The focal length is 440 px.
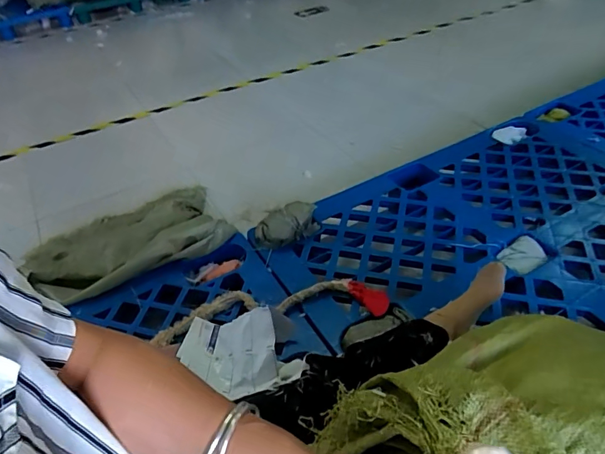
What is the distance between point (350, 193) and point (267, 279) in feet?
1.48

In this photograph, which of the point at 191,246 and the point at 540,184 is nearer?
the point at 191,246

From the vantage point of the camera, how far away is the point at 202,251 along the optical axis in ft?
3.93

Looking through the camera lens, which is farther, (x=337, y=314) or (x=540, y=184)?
(x=540, y=184)

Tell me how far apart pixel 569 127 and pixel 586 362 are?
144.7 cm

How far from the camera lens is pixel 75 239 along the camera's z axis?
1.46 meters

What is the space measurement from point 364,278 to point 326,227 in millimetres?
212

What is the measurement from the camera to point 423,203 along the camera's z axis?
4.432ft

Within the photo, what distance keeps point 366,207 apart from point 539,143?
0.70 m

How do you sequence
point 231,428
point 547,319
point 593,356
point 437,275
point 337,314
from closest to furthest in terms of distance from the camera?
point 231,428, point 593,356, point 547,319, point 337,314, point 437,275

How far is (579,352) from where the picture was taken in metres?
0.49

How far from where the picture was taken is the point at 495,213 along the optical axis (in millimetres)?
1330

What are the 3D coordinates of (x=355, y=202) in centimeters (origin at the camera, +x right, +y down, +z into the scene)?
(16.7, -7.7, 139.9)

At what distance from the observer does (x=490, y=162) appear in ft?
4.97

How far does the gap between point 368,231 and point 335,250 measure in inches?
5.04

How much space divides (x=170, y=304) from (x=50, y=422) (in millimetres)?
860

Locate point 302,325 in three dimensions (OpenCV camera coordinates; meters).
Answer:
(0.000, 0.234, 1.033)

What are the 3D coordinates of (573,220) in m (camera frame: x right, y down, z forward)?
(0.790, -0.019, 1.303)

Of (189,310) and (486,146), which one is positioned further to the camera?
(486,146)

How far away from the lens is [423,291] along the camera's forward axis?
112.9 centimetres

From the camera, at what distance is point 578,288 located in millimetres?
1147

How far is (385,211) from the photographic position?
1385mm

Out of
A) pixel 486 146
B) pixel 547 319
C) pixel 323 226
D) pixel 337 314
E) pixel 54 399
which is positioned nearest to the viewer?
pixel 54 399
